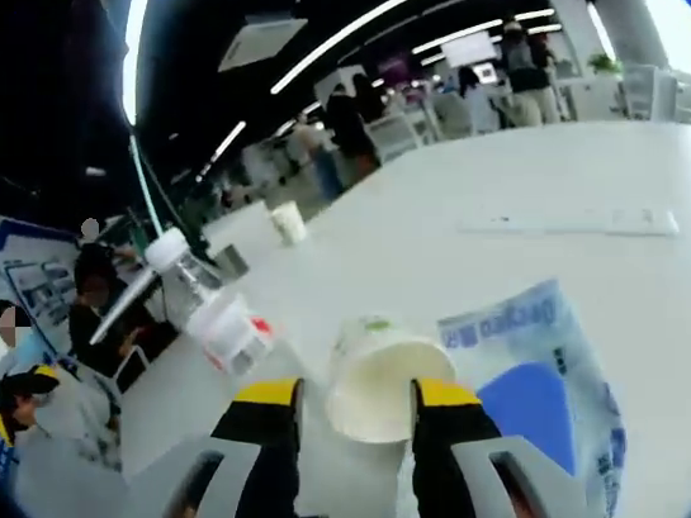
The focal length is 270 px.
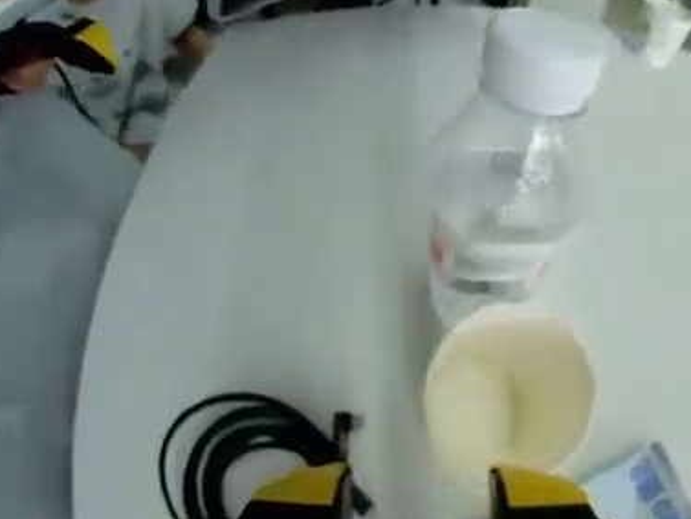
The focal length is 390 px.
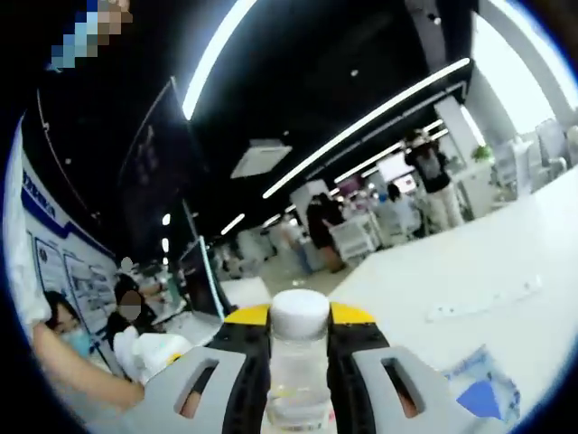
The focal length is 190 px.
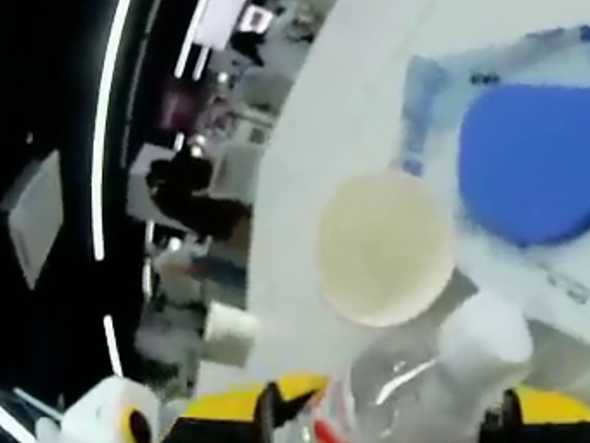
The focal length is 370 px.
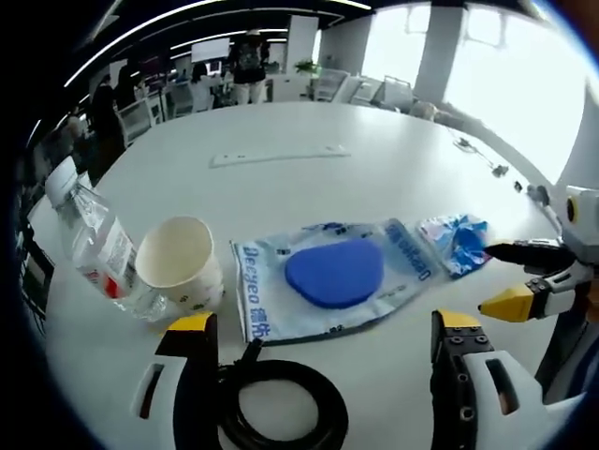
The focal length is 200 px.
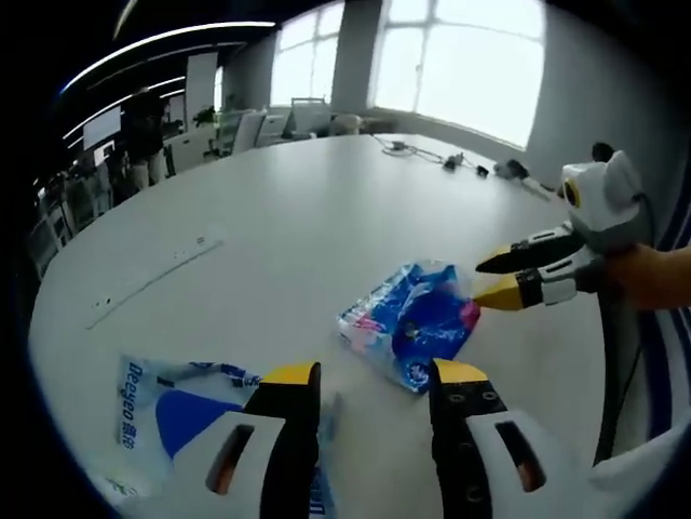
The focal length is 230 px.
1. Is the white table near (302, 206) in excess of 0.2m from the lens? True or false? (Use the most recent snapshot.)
true
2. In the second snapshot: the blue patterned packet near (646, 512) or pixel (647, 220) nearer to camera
blue patterned packet near (646, 512)
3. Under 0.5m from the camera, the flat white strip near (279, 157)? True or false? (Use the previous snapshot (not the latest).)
true
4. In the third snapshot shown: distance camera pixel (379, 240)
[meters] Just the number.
3.24
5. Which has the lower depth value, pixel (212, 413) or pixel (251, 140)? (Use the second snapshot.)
pixel (212, 413)
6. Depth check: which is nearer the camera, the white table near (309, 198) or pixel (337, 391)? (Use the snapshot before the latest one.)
pixel (337, 391)
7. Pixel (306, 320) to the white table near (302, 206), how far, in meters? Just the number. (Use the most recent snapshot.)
0.25
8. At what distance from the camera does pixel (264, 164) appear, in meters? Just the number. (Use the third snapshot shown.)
3.38
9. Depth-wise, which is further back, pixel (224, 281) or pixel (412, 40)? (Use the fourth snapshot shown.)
pixel (224, 281)
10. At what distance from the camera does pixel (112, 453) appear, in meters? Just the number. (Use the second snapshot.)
0.22
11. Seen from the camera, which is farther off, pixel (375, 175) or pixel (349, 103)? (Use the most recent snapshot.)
pixel (349, 103)
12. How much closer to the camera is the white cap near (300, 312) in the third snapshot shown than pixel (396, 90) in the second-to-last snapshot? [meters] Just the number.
1.55
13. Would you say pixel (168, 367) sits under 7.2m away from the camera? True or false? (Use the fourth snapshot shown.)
true
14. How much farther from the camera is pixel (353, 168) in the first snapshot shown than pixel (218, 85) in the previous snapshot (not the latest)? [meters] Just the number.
1.48
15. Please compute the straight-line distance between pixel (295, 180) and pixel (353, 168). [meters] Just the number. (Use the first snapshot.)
1.58
